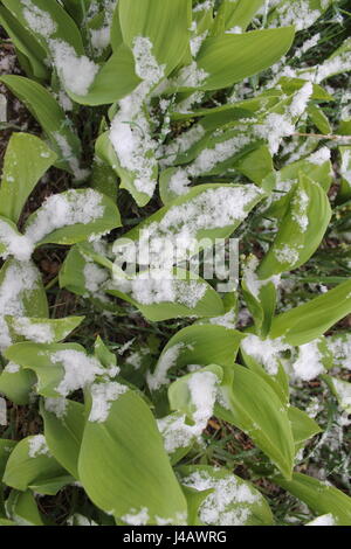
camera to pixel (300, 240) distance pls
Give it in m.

0.684m

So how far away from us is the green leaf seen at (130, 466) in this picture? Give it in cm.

60.7cm

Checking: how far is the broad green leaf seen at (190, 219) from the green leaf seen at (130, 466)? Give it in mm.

199mm

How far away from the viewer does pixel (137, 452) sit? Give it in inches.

24.1in

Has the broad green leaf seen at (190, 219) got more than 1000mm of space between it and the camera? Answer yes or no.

no

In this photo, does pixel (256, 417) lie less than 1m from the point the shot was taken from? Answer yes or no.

yes

